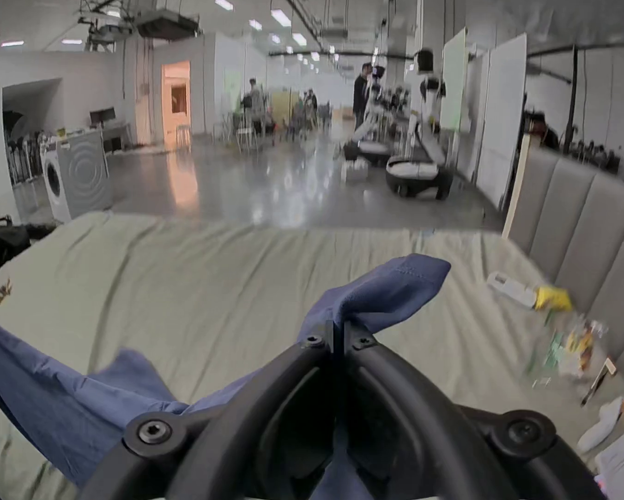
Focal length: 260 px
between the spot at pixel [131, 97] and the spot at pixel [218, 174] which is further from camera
the spot at pixel [131, 97]
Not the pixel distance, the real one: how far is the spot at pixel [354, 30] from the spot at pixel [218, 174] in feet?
18.6 ft
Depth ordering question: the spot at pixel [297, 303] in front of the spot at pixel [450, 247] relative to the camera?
yes
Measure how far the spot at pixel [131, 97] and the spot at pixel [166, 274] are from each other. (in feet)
25.3 ft
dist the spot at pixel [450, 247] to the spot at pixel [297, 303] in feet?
1.8 ft
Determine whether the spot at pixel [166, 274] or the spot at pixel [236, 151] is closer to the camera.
the spot at pixel [166, 274]
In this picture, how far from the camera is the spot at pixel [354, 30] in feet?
17.5 ft
